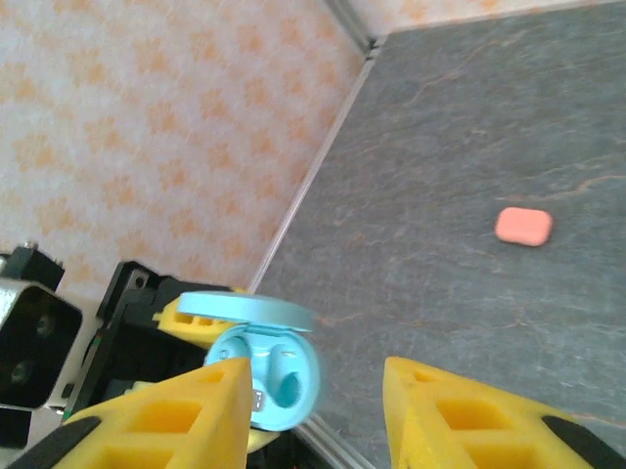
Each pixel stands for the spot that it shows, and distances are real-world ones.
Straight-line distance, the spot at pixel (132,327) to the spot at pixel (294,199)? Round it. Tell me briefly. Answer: My estimate is 62 cm.
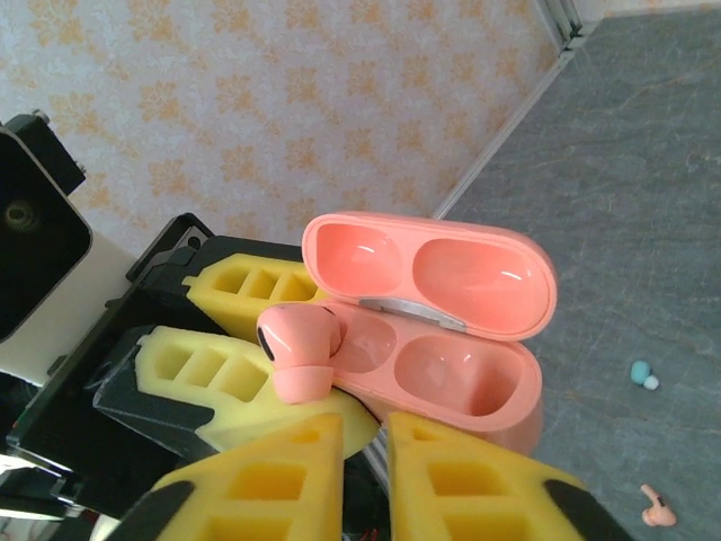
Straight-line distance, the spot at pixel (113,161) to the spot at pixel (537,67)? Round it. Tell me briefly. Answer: My estimate is 71 cm.
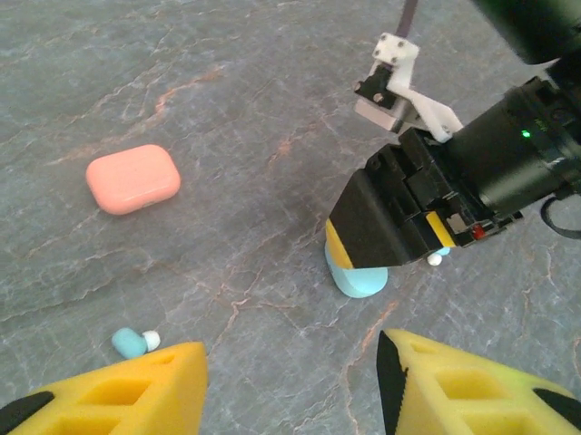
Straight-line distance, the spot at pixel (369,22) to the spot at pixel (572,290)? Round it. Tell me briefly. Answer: My estimate is 40 cm.
